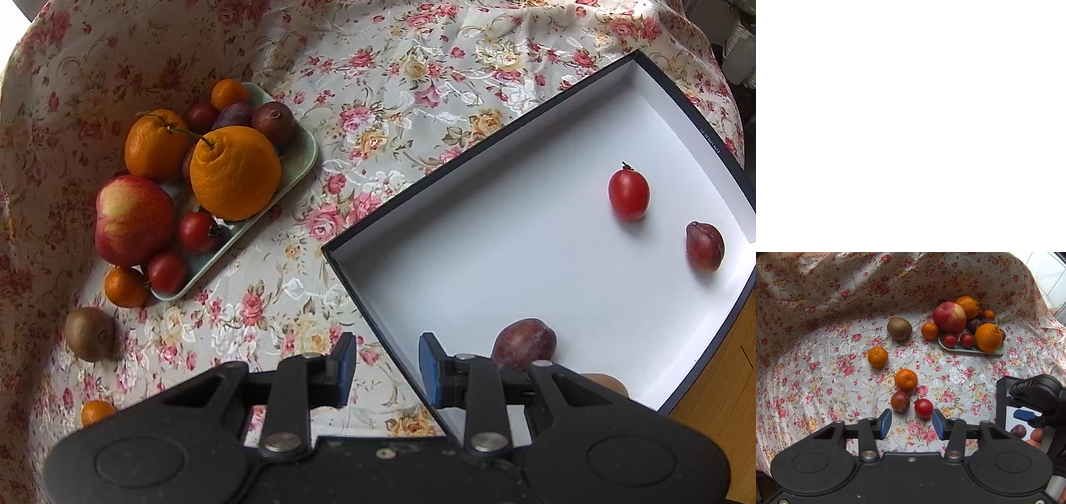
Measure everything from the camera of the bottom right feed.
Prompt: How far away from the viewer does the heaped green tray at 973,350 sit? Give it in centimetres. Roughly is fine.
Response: Roughly 33 cm.

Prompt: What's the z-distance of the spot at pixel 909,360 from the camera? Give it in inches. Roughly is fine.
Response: Roughly 12 in.

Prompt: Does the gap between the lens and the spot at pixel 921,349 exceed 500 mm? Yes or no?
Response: No.

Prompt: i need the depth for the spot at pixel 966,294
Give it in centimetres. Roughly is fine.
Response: Roughly 33 cm.

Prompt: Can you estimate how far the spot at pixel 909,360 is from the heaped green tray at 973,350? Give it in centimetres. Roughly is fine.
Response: Roughly 16 cm.

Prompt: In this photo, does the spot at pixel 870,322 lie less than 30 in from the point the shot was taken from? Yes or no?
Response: Yes.

